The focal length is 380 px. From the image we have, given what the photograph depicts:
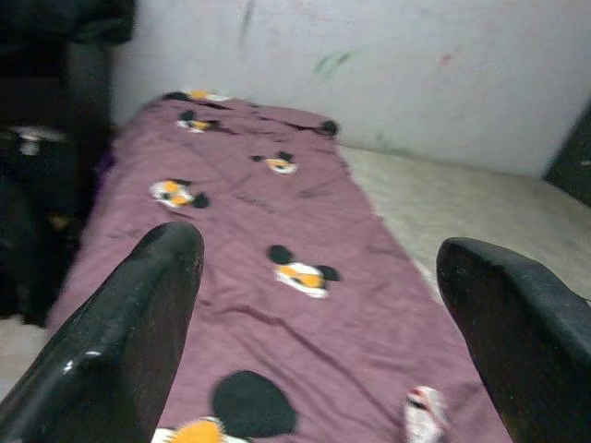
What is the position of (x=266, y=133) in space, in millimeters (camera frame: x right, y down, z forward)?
(-101, -275, 1196)

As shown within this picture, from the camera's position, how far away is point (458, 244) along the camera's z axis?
0.09 m

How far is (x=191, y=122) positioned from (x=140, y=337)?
44.94 inches

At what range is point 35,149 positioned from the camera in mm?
931

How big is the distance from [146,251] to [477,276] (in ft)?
0.24

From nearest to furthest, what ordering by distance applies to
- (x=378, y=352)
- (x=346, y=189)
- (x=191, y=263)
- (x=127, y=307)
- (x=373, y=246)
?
(x=127, y=307)
(x=191, y=263)
(x=378, y=352)
(x=373, y=246)
(x=346, y=189)

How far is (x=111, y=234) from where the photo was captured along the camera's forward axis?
65.4 centimetres

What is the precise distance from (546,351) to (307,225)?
767 mm

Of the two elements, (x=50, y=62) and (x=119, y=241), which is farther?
(x=50, y=62)

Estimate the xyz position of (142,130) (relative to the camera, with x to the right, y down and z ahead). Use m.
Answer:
(-0.424, -0.245, 1.028)

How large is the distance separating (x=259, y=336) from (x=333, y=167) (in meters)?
0.69

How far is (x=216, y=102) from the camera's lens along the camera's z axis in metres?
1.22

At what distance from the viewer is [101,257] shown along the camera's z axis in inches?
23.63

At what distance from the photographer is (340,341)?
0.56 meters

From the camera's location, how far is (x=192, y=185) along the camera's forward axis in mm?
854

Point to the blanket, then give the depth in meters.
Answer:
(305, 222), 0.838 meters

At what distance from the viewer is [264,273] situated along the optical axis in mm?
656

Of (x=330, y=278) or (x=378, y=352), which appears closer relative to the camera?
(x=378, y=352)
